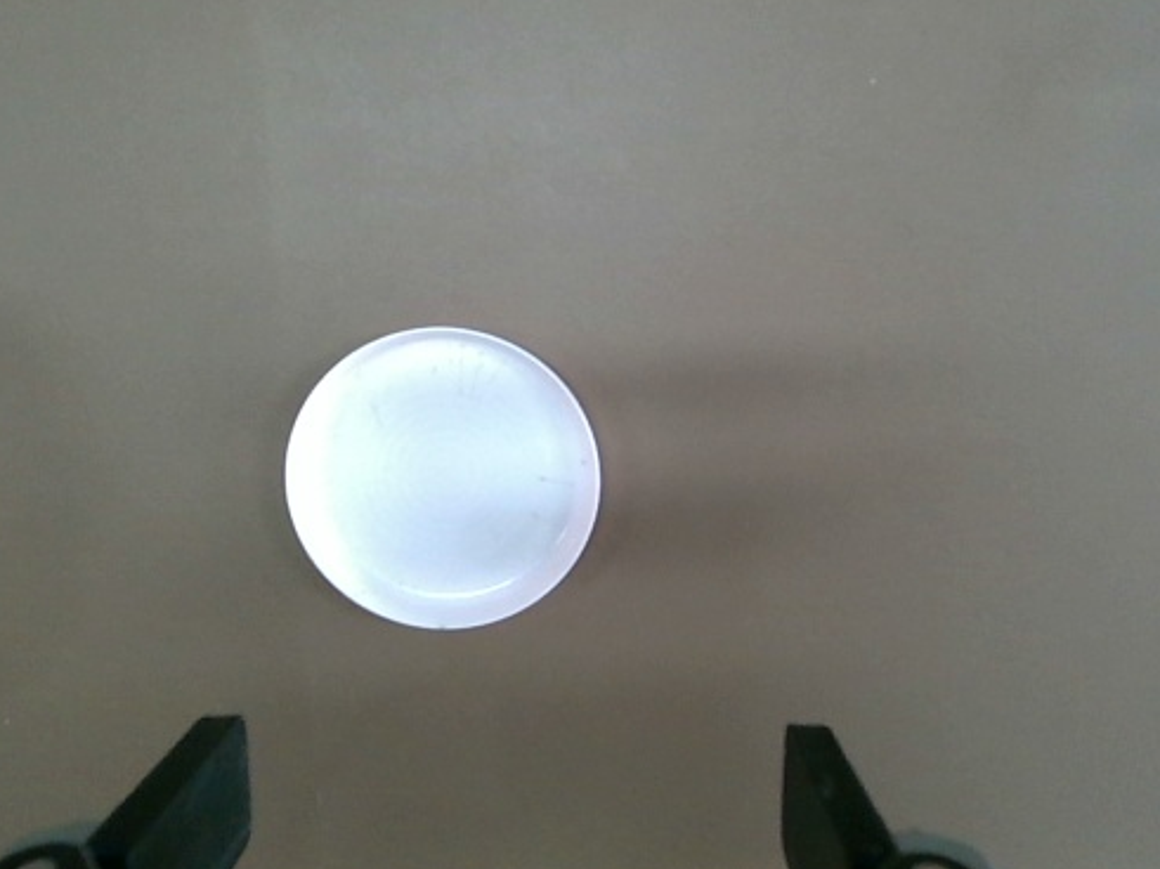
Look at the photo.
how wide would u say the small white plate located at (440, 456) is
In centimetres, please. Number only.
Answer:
18
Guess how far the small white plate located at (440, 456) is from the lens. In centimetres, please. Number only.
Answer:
55
